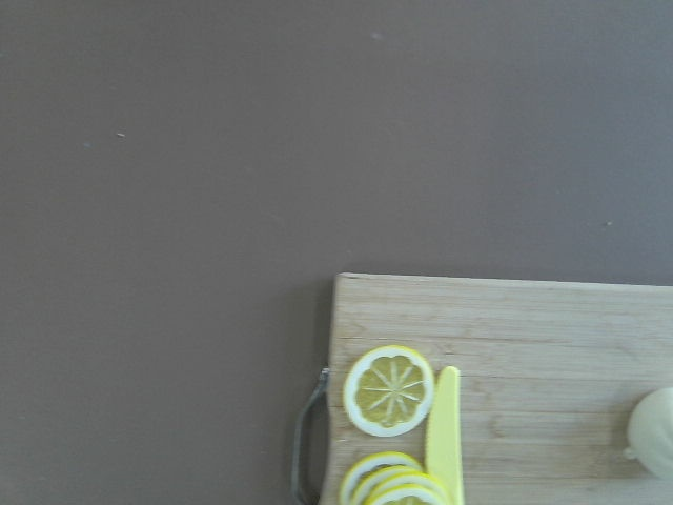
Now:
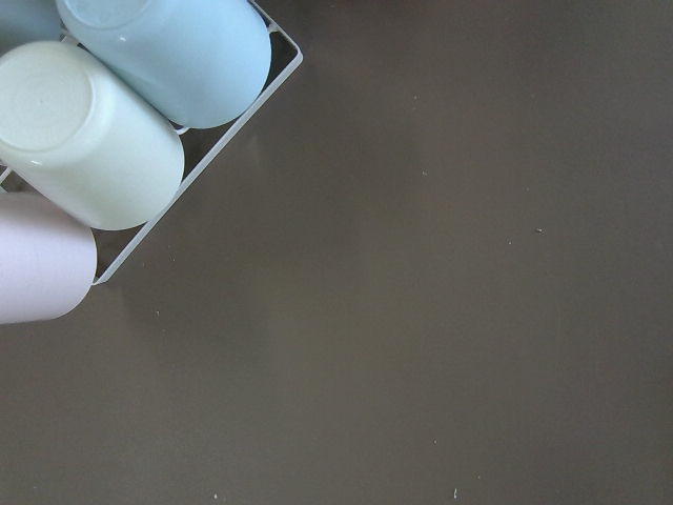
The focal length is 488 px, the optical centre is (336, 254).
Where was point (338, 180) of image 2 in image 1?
out of view
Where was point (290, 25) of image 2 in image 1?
out of view
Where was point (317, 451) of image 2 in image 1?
out of view
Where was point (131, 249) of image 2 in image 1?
out of view
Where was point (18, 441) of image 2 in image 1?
out of view
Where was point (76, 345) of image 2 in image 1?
out of view
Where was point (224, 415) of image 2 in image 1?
out of view
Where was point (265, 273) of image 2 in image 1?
out of view
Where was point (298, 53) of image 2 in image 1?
out of view
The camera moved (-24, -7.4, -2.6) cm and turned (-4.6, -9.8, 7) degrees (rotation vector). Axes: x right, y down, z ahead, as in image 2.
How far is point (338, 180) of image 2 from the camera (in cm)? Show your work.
Same point in image 1: out of view, so can't triangulate
Estimated depth ~ 35.5 cm
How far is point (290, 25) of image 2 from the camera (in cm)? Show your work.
Same point in image 1: out of view, so can't triangulate
Estimated depth ~ 34.4 cm
